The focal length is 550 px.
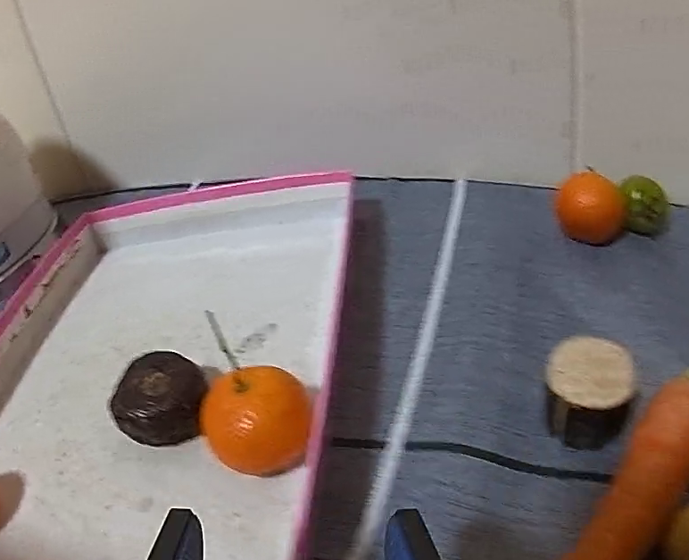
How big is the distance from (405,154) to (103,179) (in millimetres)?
259

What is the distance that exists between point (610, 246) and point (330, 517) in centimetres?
20.7

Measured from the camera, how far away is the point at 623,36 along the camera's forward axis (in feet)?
0.852

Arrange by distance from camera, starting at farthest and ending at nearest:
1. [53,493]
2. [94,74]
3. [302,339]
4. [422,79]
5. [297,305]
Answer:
[94,74]
[422,79]
[297,305]
[302,339]
[53,493]

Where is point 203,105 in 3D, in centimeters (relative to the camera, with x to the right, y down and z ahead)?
(-9.6, -12.7, 37.0)

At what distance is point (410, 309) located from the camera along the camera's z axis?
253 millimetres

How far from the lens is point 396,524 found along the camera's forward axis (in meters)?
0.107

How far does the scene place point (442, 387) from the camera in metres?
0.209

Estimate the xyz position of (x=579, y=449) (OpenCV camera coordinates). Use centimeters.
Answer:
(8.6, 5.7, 17.7)

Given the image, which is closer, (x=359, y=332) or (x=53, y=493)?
(x=53, y=493)

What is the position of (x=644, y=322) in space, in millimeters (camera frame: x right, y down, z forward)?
(137, 14, 224)

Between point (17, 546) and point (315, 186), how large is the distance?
0.243 m

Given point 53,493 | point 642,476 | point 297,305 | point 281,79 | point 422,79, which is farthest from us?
point 281,79

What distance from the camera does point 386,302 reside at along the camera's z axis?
0.260 meters

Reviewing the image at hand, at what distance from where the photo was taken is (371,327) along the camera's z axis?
247 millimetres

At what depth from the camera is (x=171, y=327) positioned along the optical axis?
269 mm

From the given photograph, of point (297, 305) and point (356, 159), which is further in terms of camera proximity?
point (356, 159)

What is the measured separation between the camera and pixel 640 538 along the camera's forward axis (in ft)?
0.428

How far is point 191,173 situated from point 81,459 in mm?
259

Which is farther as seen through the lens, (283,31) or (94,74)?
(94,74)

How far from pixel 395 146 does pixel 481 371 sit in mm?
184

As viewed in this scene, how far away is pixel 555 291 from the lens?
0.819 feet

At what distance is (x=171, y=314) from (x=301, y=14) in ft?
0.646
